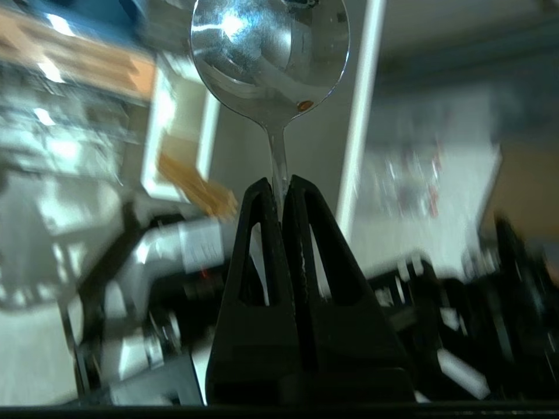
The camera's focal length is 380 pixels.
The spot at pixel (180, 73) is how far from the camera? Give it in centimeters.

Depth: 46 centimeters.

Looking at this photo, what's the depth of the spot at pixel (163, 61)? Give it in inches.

Estimated at 18 inches.

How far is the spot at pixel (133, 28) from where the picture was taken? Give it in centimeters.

Approximately 43 centimeters.

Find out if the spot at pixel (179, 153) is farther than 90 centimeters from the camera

nope

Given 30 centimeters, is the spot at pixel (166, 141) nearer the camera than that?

nope

